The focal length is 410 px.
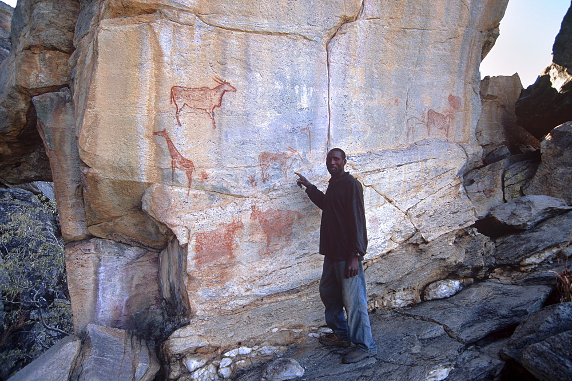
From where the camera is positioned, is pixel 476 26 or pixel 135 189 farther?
pixel 476 26

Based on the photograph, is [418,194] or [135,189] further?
[418,194]

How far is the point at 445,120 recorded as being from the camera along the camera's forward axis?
4074 millimetres

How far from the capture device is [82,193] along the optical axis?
136 inches

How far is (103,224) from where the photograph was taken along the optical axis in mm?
3391

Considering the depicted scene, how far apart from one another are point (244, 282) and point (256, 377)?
704mm

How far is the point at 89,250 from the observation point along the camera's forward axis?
11.5 feet

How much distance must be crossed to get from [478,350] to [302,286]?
1.35 metres

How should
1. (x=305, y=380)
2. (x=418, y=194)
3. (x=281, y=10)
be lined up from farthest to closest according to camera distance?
(x=418, y=194) → (x=281, y=10) → (x=305, y=380)

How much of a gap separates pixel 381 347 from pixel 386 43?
2564mm

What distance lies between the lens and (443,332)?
9.92ft

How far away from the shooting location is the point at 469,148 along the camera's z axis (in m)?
4.19

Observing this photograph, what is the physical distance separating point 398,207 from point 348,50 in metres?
1.46

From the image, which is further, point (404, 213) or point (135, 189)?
point (404, 213)

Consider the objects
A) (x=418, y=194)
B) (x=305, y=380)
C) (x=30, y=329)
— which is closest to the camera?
(x=305, y=380)

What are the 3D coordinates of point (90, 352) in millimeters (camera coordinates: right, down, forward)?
(-1401, 1157, 2947)

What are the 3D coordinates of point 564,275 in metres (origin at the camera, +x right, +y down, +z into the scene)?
(2.10, 0.64, 3.10)

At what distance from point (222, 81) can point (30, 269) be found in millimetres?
5537

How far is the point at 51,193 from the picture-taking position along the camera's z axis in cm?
830

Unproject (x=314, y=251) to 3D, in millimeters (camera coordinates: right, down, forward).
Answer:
(236, 510, 3424)

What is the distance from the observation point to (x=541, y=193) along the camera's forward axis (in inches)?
160

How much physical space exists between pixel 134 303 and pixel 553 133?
428 cm

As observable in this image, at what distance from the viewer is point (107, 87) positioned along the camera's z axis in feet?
9.64
